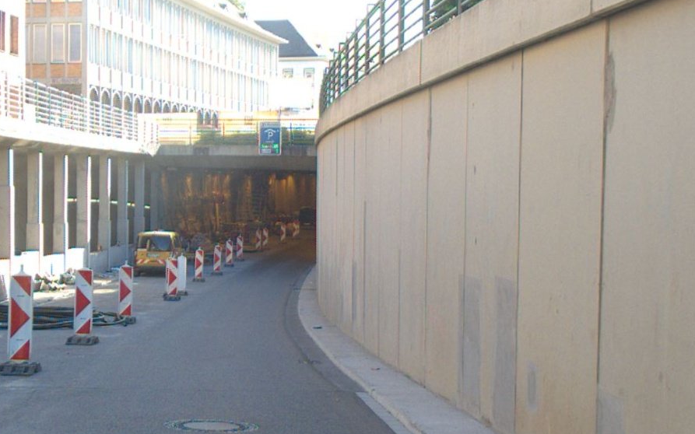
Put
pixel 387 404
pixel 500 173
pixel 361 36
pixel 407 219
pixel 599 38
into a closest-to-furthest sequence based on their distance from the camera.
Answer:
pixel 599 38
pixel 500 173
pixel 387 404
pixel 407 219
pixel 361 36

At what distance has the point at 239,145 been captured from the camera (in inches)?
2443

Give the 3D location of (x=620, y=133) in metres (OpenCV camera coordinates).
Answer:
(1.66, -0.48, 7.96)

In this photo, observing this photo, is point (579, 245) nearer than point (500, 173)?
Yes

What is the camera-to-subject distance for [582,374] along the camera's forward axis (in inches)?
339

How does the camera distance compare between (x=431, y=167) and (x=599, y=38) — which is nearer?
(x=599, y=38)

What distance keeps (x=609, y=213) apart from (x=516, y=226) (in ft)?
7.32

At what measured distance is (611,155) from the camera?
8.10 m

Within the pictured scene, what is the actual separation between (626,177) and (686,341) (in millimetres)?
1283

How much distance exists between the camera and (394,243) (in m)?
16.8

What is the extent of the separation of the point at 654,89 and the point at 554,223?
2.01 metres

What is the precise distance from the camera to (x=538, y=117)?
973 centimetres

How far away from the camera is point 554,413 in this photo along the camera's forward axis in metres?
9.23

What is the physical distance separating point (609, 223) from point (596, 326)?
26.1 inches

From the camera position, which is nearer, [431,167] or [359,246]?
[431,167]

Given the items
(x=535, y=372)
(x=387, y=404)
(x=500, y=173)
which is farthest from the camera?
(x=387, y=404)

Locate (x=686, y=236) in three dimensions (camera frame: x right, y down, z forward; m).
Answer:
(1.78, 0.10, 6.93)

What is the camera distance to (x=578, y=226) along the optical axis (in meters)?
8.66

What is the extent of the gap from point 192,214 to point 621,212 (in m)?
67.7

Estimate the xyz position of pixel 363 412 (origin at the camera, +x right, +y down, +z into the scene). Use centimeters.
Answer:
(15, 183, 1237)

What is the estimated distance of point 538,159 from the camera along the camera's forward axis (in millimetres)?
9686

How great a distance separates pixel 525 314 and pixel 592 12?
2.68 m

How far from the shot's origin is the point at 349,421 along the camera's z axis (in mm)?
11732
